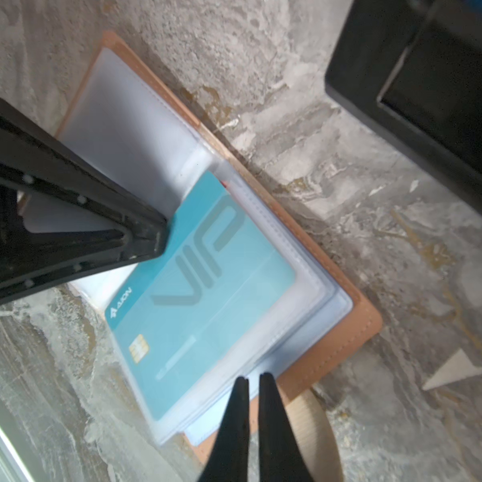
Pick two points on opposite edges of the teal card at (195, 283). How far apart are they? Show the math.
Real size ≈ 8.2 cm
Endpoints: (124, 357), (254, 223)
Size in pixels = √((254 − 124)² + (357 − 223)²) = 187 px
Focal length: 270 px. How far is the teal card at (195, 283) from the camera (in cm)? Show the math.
Depth = focal length × real size / size in pixels = 270 × 8.2 / 187 = 11.8 cm
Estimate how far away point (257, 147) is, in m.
0.11
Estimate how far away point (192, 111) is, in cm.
11.8
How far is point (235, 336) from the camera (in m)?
0.10
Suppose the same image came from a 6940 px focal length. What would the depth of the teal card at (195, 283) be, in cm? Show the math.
Depth = focal length × real size / size in pixels = 6940 × 8.2 / 187 = 304.3 cm
